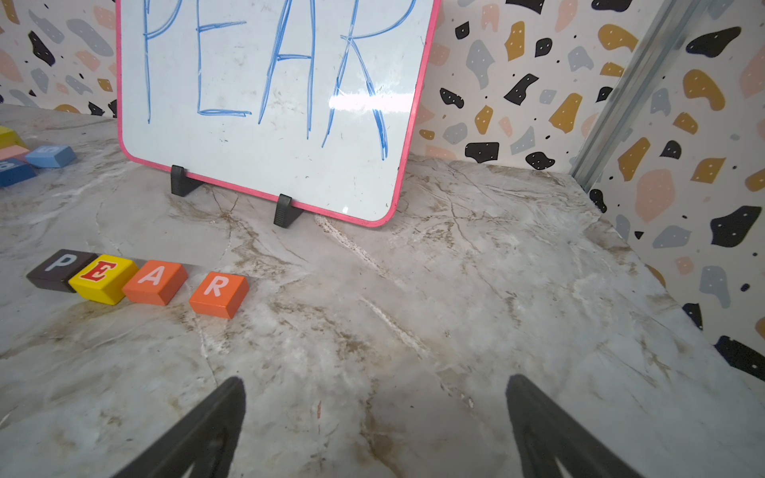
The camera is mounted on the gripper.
- fingertip-to-block located at (156,283) lateral offset: 17.4 centimetres to the left.
- Wrist image vertical direction from the gripper axis for the whiteboard located at (265,158): Up.
- the whiteboard located at (265,158) lateral offset from jaws: 12.0 centimetres to the left.
- TCP approach offset of the whiteboard located at (265,158): 22.6 centimetres.
